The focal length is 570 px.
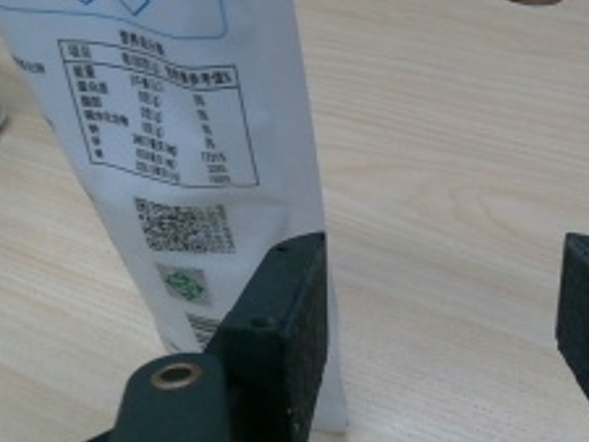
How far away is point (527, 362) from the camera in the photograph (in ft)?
0.597

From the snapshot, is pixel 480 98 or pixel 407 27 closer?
pixel 480 98

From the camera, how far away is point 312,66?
35.2 centimetres

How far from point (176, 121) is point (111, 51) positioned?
0.018 metres

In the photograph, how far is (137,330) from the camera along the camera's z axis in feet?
0.699

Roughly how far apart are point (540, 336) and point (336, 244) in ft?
0.290

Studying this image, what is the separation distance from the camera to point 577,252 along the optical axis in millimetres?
88

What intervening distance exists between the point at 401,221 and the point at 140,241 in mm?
129

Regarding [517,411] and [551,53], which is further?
[551,53]

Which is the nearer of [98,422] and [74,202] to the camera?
[98,422]

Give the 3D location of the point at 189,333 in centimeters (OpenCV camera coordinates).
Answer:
(-2.8, 3.1, 16.4)

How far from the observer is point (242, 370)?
0.074 metres

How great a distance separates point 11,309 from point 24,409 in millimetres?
46

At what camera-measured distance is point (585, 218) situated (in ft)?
0.756

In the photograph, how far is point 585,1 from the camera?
0.402 m

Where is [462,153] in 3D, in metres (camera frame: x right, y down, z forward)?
(0.083, -0.034, 0.273)

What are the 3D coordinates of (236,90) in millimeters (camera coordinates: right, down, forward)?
(-10, -24, 107)

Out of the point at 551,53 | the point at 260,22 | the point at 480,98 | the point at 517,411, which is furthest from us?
the point at 551,53

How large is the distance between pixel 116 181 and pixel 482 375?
0.415 ft

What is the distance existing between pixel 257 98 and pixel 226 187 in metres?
0.023

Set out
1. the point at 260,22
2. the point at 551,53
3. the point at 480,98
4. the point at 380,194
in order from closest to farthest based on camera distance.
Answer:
the point at 260,22, the point at 380,194, the point at 480,98, the point at 551,53

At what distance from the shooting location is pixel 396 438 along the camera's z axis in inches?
6.65

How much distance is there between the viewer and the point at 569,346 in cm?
9.2
